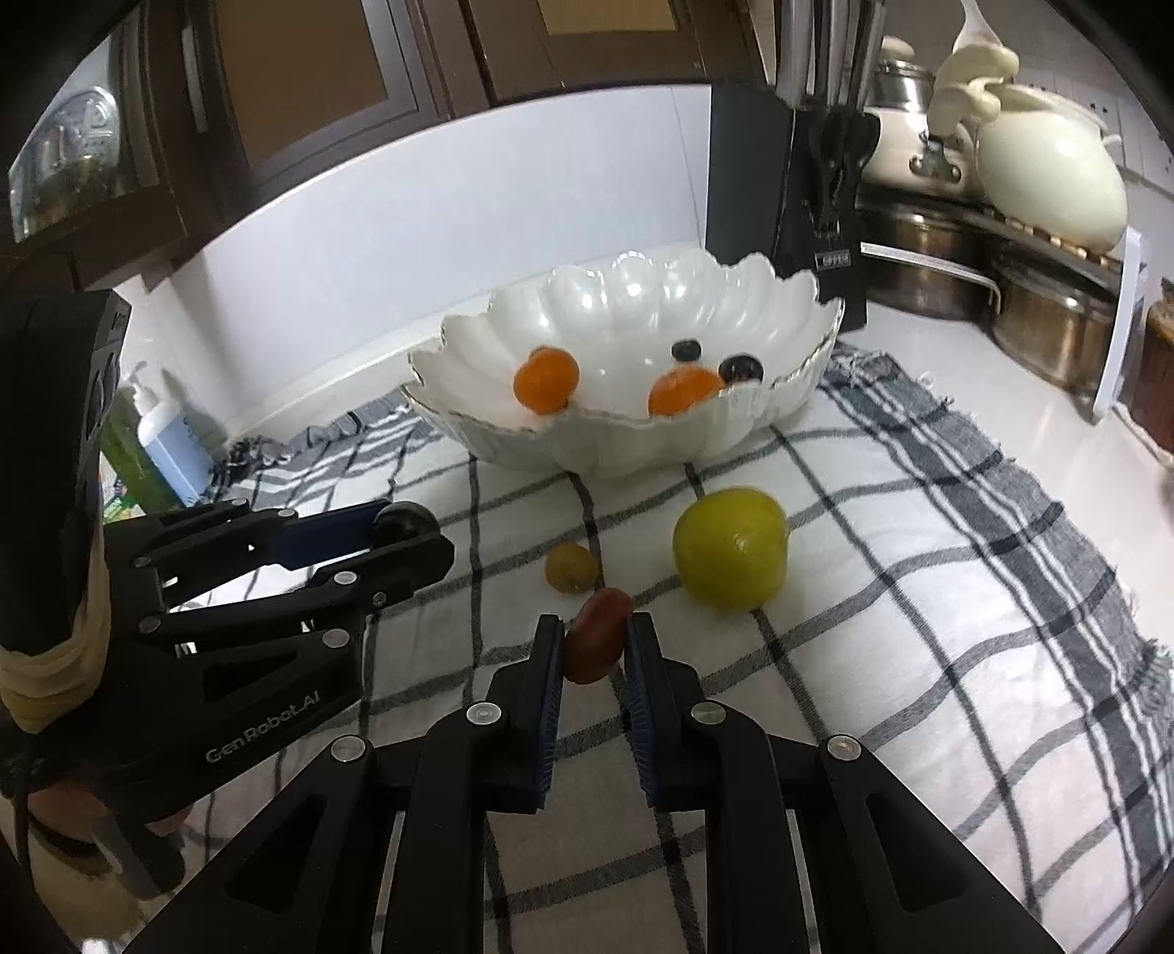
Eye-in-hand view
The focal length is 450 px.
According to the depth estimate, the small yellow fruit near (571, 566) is 192 mm from the camera.
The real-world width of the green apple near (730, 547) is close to 43 mm.
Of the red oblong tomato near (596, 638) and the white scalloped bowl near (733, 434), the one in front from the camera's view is the red oblong tomato.
